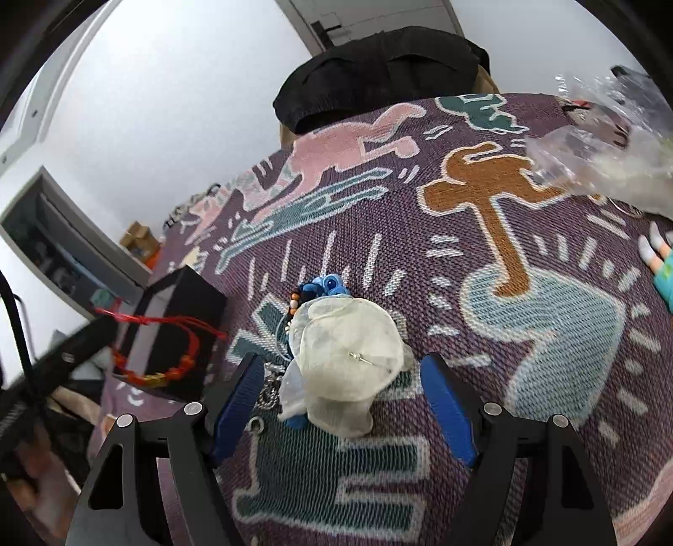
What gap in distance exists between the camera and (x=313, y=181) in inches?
12.55

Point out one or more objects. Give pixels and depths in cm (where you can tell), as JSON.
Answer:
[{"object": "pale fabric flower", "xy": [345, 357], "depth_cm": 13.7}, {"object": "red cord bracelet", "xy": [168, 348]}]

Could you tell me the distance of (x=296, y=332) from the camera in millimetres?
158

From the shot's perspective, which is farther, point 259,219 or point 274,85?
point 274,85

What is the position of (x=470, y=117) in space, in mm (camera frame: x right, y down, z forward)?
(169, -223, 251)

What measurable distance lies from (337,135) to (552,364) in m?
0.362

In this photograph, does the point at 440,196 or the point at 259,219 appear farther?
the point at 259,219

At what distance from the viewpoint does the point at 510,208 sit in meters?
0.161

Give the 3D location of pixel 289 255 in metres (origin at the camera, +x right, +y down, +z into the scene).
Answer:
(-0.049, -0.033, 0.245)

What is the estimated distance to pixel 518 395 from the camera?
0.324ft

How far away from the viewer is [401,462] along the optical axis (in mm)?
107

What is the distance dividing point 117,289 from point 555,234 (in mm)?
3534

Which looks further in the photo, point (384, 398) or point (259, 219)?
point (259, 219)

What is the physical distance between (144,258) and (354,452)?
2.825 m

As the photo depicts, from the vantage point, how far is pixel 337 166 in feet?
1.049

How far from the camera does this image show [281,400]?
0.465ft

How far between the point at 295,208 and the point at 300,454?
25.6 cm

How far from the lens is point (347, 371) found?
0.434 feet
